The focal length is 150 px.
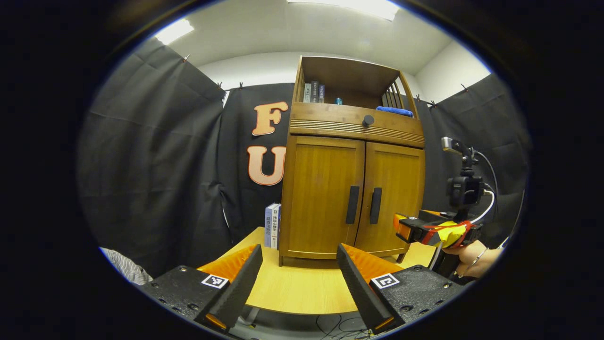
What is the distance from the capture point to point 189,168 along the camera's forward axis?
2.658 feet

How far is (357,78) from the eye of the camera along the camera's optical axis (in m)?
0.726

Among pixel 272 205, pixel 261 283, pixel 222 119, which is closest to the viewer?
pixel 261 283

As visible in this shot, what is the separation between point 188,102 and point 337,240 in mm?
1227

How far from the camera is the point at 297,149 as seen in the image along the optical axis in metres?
0.523

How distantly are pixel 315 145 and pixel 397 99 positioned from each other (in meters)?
0.658

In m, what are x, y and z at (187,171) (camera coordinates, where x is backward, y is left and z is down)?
(-0.791, 0.745, -0.014)

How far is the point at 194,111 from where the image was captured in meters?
0.782

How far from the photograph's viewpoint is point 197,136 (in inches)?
34.17

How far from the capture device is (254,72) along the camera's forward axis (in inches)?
46.29

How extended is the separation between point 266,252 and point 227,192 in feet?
2.250

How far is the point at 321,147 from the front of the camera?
1.700 feet

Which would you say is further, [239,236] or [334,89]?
[239,236]

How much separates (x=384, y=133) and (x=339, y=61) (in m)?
0.549

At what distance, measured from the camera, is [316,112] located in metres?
0.528

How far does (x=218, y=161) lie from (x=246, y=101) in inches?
25.30

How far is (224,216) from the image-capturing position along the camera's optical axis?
1.073 metres

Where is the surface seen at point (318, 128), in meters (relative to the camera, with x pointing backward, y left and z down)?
(-0.521, -0.064, -0.182)

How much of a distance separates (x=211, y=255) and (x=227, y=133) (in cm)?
115.1

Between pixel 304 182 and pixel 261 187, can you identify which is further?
pixel 261 187

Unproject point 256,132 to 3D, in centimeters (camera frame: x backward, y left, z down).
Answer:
(-111.0, 34.5, -36.1)

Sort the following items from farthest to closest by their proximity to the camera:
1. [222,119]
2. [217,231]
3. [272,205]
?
[222,119], [217,231], [272,205]
